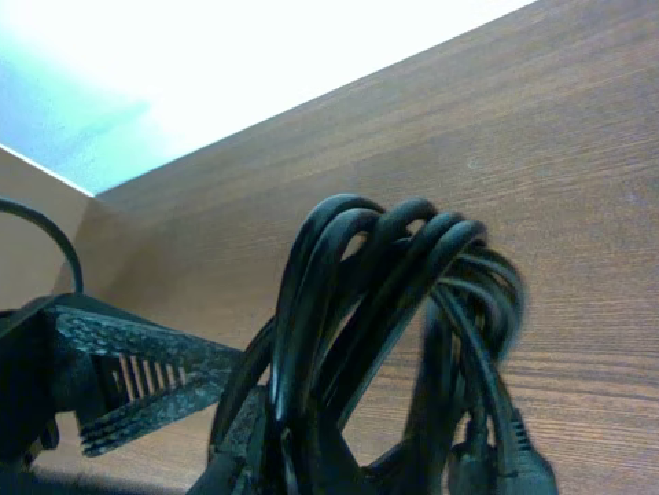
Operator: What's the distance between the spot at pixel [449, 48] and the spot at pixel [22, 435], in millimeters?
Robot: around 575 millimeters
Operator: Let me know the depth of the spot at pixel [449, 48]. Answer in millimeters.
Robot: around 559 millimeters
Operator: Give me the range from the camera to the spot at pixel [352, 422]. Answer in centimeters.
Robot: around 40.4 centimeters
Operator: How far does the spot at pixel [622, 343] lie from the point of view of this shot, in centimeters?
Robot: around 32.3 centimeters
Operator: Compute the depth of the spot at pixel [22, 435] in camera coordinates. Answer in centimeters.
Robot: around 14.4 centimeters
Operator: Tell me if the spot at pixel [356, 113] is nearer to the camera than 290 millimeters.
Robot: no
